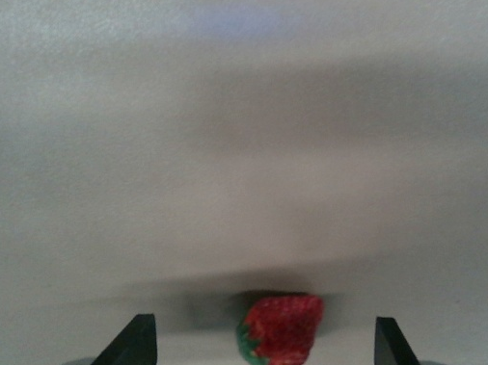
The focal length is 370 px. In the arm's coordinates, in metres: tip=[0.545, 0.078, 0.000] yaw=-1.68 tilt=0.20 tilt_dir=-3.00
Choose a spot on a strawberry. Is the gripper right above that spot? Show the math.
Strawberry: pixel (277, 330)
Where the gripper would land: (269, 323)
Gap right in the image ≈ 0.003 m
Gap up in the image ≈ 0.006 m
Image right, in the arm's axes = (cos(yaw), sin(yaw)) = (cos(-1.68), sin(-1.68)) = (-0.109, -0.994)
Image up, in the arm's axes = (-sin(yaw), cos(yaw)) = (0.994, -0.109)
Move = gap right · image right + gap up · image up = 0.003 · (-0.109, -0.994) + 0.006 · (0.994, -0.109) = (0.006, -0.004) m
New position = tip + move = (0.545, 0.078) + (0.006, -0.004) = (0.551, 0.074) m
Length of the move = √(0.006² + (-0.004)²) = 0.007 m
Lined up (within 0.02 m)? 0.007 < 0.02, so yes
